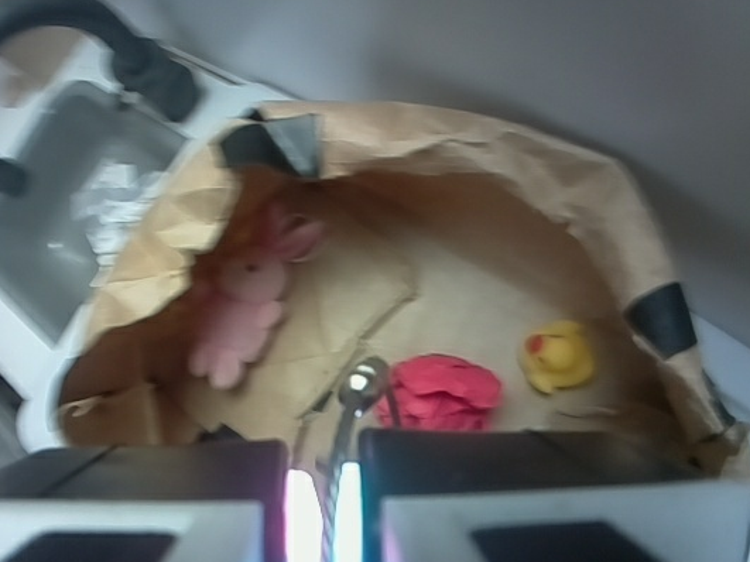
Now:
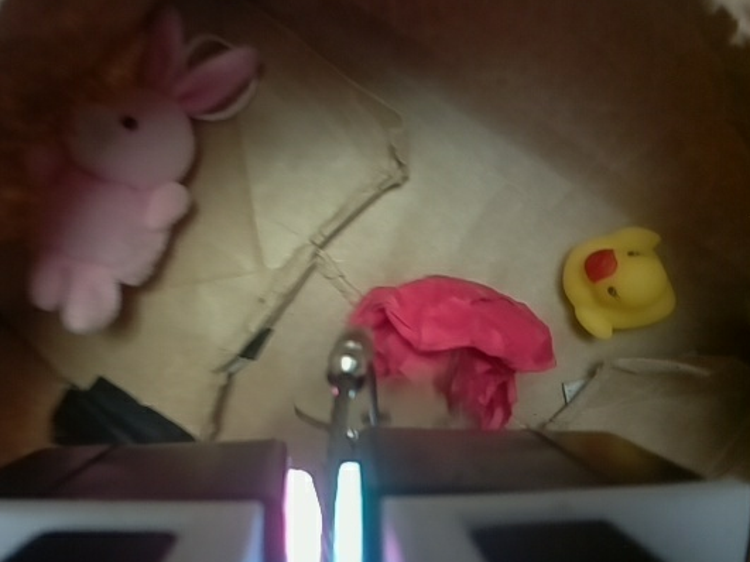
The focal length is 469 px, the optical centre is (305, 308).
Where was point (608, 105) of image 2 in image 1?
[534, 246]
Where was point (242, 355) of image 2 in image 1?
[314, 408]
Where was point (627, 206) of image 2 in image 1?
[560, 307]
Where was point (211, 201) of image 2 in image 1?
[296, 311]
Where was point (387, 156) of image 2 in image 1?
[401, 281]
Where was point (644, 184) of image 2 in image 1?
[568, 292]
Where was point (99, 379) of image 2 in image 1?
[222, 425]
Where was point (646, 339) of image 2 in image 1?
[584, 394]
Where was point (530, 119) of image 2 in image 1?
[491, 256]
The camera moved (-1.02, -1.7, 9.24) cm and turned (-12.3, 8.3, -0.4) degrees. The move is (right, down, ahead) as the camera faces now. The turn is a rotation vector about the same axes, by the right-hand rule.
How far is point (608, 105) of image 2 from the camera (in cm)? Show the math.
In image 1: (534, 246)
Lens distortion: too large to triangulate
Depth ≈ 12.8 cm
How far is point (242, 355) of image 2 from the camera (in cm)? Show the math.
In image 1: (314, 408)
Lens distortion: small
Without the rotation = (314, 408) rotated by (12.3, -8.3, 0.4) degrees = (246, 306)
Shift in y = 306 - 355 = -49 px
Pixels from centre = 306 - 308 = -2 px
Depth = (focal length · move down - pixels from centre · move ahead) / shift = (469 · (-1.7) - (-2) · 9.24) / (-49) = (-797.3 - (-18.48)) / (-49) = -778.82 / (-49) = 15.9 cm
